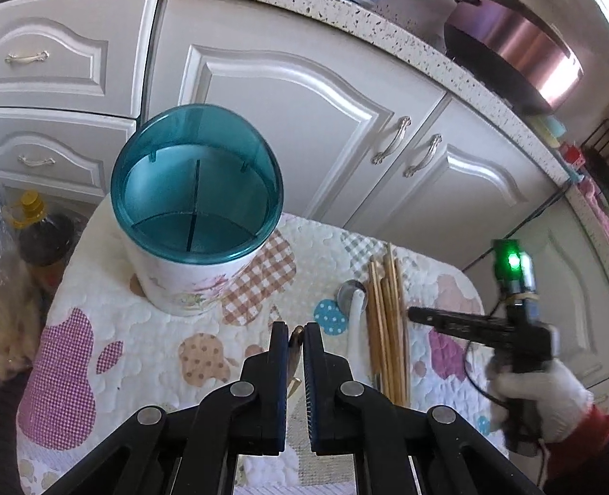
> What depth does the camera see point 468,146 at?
Somewhere near 46.5 centimetres.
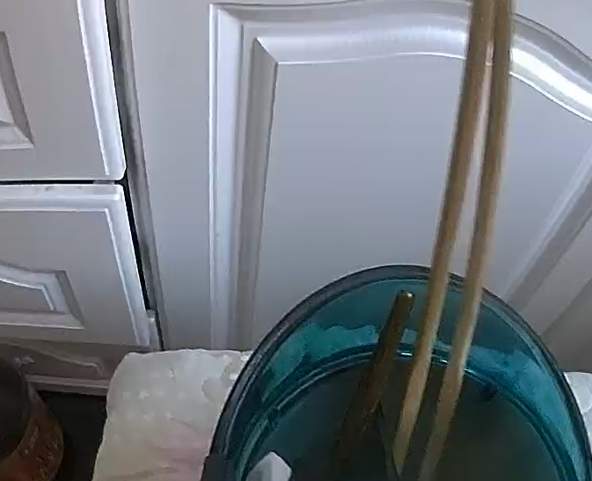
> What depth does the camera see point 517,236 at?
Somewhere near 45.4 centimetres.
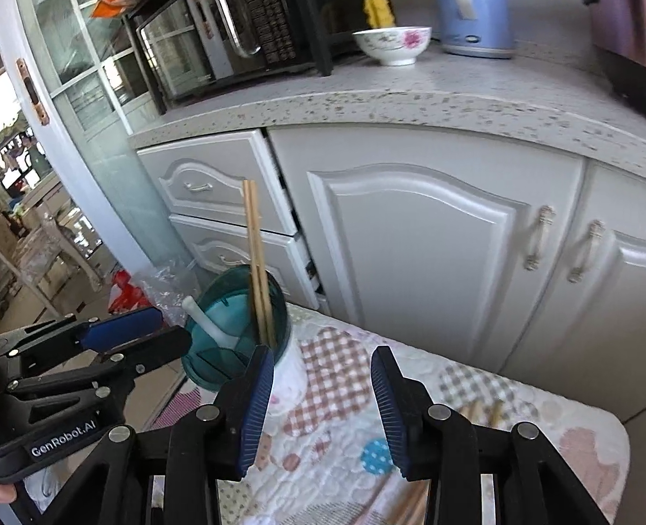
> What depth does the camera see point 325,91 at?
Somewhere near 32.4 centimetres.
